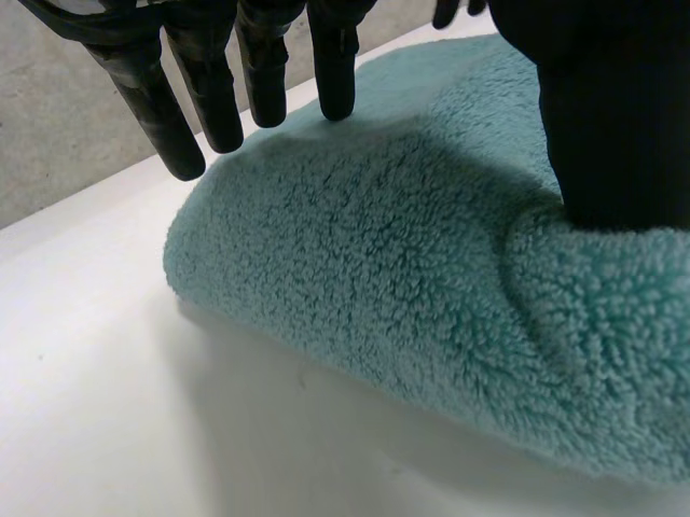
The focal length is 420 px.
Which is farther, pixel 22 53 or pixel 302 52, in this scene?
pixel 302 52

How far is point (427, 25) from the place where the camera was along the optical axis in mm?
759

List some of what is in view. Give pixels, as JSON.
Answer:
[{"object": "towel", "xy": [431, 280]}]

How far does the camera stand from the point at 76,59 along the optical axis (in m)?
0.499

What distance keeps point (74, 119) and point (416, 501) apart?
1.923ft

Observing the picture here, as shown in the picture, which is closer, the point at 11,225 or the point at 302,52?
the point at 11,225

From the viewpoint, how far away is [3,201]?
499mm

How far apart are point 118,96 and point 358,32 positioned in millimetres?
395

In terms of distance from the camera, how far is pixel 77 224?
44.1cm

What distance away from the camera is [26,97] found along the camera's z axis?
48.3cm

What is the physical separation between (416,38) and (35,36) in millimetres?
533

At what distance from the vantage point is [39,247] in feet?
1.387

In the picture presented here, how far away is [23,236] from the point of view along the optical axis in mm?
460

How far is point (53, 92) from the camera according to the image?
0.495 meters

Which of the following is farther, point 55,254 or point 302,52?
point 302,52

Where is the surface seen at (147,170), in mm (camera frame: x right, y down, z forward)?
(-247, -114, 523)

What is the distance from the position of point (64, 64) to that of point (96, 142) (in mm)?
92

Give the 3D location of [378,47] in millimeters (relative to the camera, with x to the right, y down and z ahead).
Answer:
(57, -369, 723)
